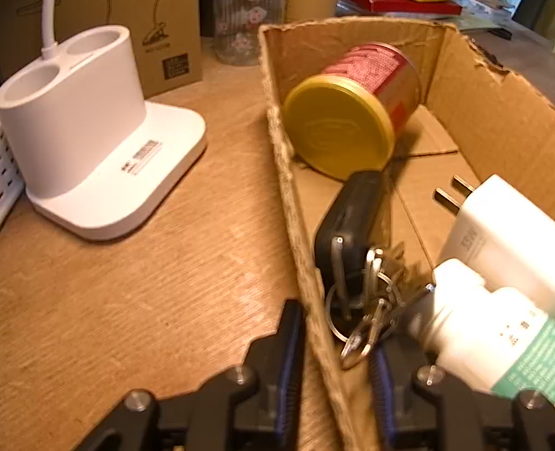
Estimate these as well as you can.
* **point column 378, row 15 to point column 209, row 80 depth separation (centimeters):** 9.3
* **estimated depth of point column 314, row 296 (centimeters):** 7.6
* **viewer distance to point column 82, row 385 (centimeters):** 11.1
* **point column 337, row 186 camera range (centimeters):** 17.4
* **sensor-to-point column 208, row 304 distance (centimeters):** 13.6
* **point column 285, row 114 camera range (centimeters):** 16.0
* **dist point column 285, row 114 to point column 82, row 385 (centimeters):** 15.3
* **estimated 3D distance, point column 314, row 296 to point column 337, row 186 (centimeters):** 10.8
